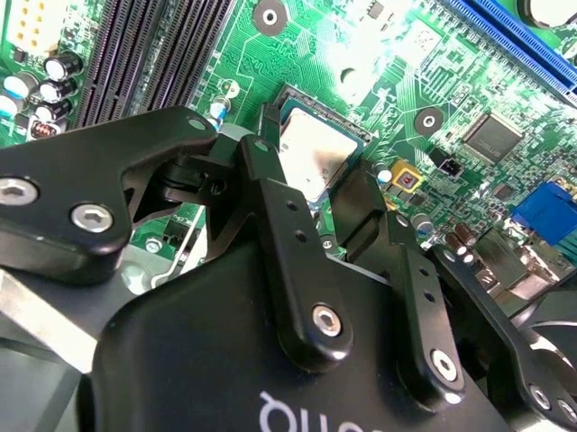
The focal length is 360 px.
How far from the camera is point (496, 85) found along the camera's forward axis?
13.9 cm

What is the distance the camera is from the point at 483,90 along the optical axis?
14.1 cm

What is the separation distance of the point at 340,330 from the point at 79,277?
4.9cm

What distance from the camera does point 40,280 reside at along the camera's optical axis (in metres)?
0.063

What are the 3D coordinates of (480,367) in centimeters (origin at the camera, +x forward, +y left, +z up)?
(10.2, -5.6, -4.4)

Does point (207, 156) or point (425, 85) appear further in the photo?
point (425, 85)

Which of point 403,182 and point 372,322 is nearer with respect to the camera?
point 372,322

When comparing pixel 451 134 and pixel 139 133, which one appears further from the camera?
pixel 451 134

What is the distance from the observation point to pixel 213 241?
0.373 ft

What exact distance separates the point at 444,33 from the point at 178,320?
0.132 m

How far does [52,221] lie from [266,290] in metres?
0.042

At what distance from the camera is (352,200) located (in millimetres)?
144

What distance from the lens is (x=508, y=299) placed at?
6.29 inches

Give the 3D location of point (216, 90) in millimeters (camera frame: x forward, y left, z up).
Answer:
(139, 27, 49)

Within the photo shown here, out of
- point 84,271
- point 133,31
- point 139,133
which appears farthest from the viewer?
point 133,31

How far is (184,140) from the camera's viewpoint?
0.100 m

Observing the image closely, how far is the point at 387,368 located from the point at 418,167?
10.7 centimetres

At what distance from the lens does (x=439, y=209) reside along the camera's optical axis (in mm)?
172

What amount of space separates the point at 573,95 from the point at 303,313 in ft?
0.454

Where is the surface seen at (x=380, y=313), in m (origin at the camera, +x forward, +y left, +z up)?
(0.087, -0.023, -0.024)

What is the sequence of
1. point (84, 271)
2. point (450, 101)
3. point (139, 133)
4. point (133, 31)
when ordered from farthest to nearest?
point (450, 101) → point (133, 31) → point (139, 133) → point (84, 271)

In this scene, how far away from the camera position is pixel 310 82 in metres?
0.138

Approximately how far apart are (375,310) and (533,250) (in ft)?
0.453
